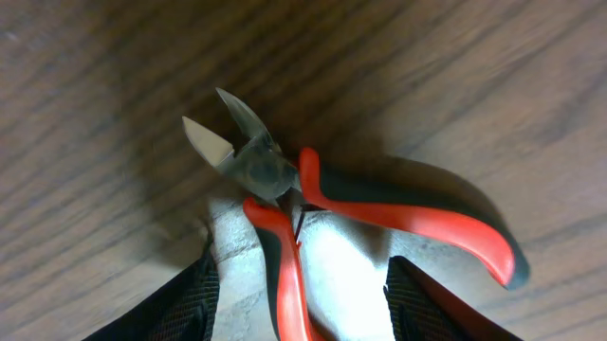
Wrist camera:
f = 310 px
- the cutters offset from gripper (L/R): left by 1.1 cm
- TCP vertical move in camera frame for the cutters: up
